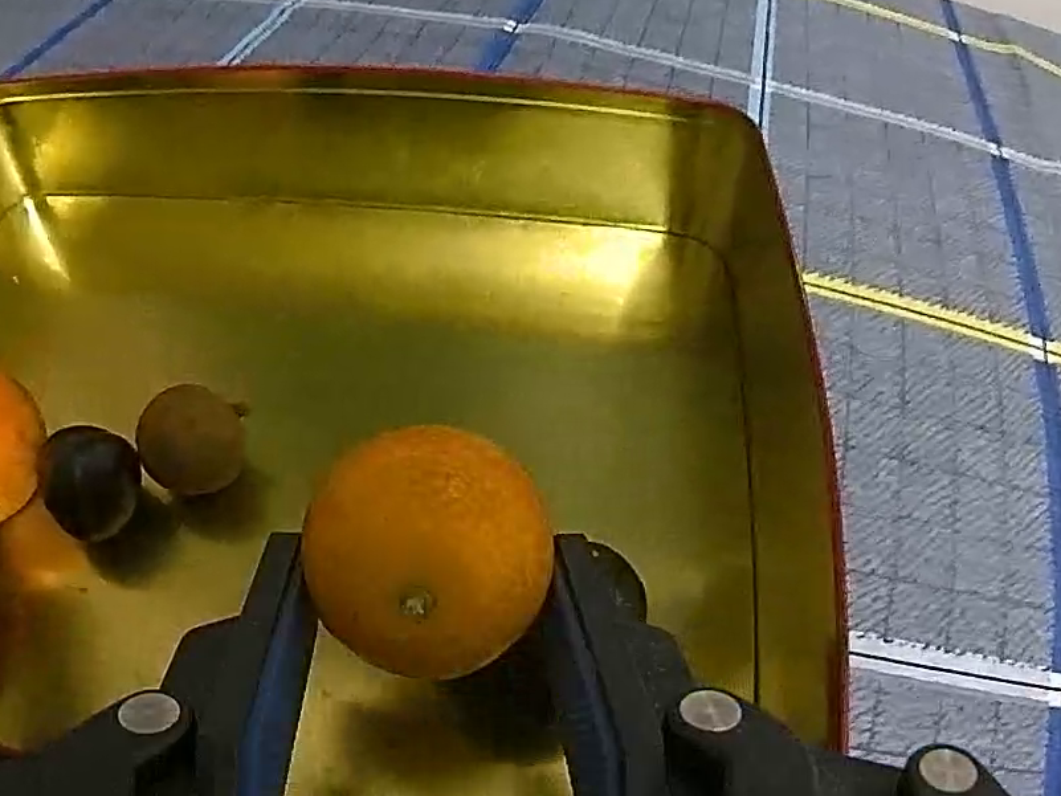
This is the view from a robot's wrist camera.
Query: Robot gripper fingers open to 0.06 meters: is the big orange at (427,551) narrow enough to fit between them? Yes or no?
Result: yes
Query: Does the big orange at (427,551) lie closer to the camera than the dark plum-looking fruit at (93,481), or farther from it?
Result: closer
Query: Locate the dark plum-looking fruit at (93,481) first; is the big orange at (427,551) on its left or right side in the image?
Result: right
